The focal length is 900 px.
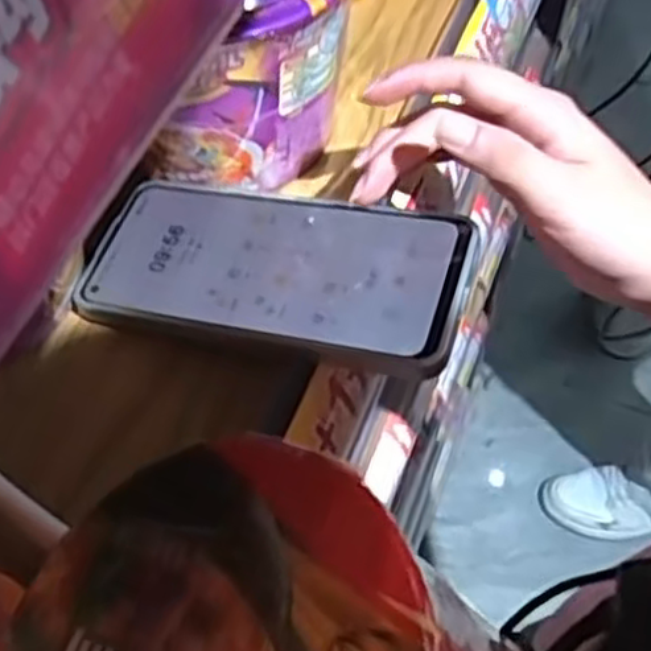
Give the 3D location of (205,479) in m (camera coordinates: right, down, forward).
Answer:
(-0.031, 0.039, 0.229)

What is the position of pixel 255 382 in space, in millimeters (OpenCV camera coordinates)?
(-28, 22, 352)

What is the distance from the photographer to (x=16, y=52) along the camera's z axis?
9.7 centimetres

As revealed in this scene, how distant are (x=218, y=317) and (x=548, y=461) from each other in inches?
46.76

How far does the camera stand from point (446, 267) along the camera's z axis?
0.35m

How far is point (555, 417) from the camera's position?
1.47 m

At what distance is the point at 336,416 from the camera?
376mm

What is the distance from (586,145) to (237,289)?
0.15m

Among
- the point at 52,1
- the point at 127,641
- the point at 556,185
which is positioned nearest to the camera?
the point at 52,1

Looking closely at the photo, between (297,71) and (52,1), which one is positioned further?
(297,71)

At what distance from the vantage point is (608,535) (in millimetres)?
1380

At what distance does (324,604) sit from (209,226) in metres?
0.23

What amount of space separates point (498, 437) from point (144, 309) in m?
1.19

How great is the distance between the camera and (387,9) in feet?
1.65

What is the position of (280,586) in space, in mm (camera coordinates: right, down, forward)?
(-10, 58, 203)

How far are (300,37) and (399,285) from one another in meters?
0.11

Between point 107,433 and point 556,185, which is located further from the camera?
point 107,433

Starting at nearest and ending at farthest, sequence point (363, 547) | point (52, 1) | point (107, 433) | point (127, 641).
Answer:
point (52, 1)
point (363, 547)
point (127, 641)
point (107, 433)

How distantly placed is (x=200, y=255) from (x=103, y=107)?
0.904 ft

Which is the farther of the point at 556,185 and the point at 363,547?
the point at 556,185

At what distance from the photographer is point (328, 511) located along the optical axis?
203mm

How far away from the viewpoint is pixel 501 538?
139.1 cm

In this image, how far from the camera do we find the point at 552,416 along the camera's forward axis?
1473mm
